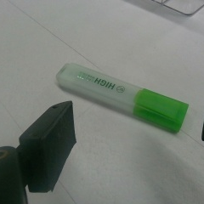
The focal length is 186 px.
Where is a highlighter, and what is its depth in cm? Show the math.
Location: (123, 97)
Edge pixels: (58, 73), (183, 119)
Size in pixels = √((183 - 58)² + (119 - 73)²) = 133 px
Real size ≈ 12.0 cm
Distance = focal length × real size / size in pixels = 186 × 12.0 / 133 = 16.8 cm
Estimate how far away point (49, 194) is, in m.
0.131
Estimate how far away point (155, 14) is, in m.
0.233
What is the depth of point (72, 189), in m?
0.131
